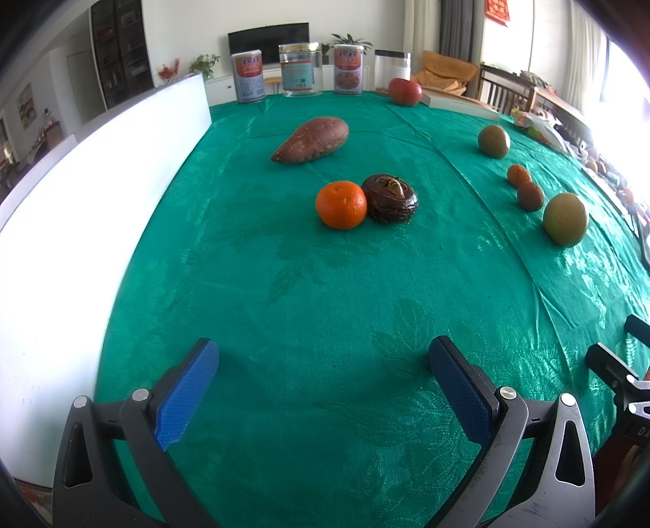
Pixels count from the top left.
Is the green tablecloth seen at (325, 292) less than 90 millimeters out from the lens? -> Nope
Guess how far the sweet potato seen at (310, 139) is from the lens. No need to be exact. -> The sweet potato seen at (310, 139) sits about 209 millimeters away.
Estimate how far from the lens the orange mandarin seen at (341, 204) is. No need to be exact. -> It's 151 millimeters away.
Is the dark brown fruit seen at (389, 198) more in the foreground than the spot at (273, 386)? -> Nope
